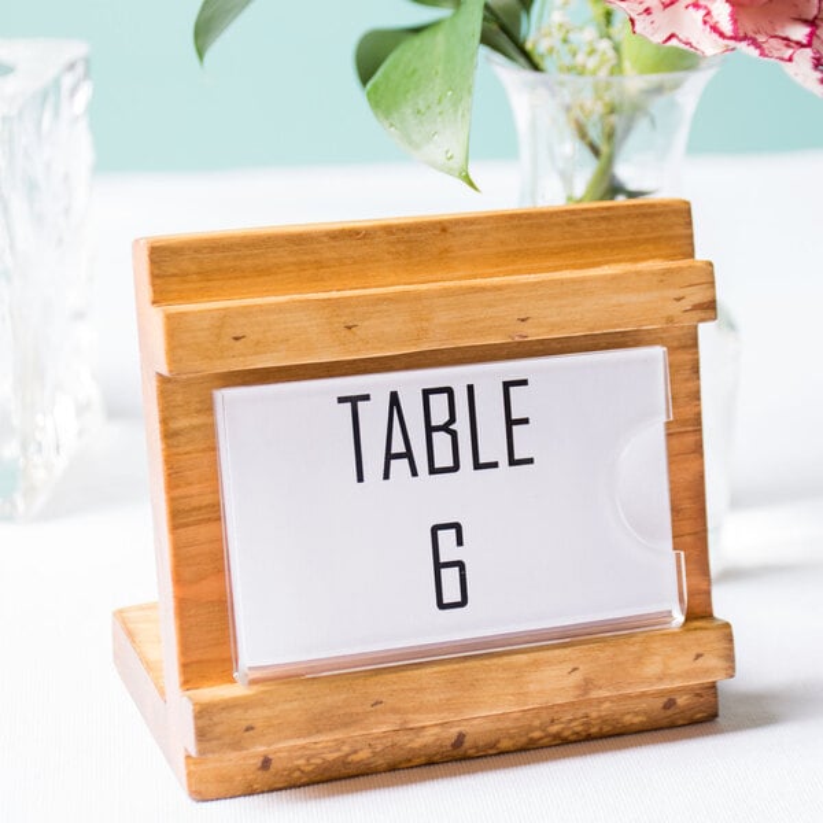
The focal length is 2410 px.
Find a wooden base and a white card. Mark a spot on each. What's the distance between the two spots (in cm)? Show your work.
Wooden base: pixel (416, 713), depth ≈ 48.8 cm
White card: pixel (446, 512), depth ≈ 48.6 cm
Offset in the image plane ≈ 4.1 cm
Depth offset = 48.8 − 48.6 = 0.2 cm
Straight-line distance = √(offset in the image plane² + depth offset²) = √(4.1² + 0.2²) = 4.1 cm
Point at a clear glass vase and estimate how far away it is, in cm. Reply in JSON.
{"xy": [600, 132], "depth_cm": 57.7}
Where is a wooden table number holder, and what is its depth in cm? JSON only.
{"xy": [388, 332], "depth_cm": 47.5}
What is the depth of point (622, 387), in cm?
49.4
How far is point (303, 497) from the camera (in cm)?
47.8
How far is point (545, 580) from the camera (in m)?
0.494
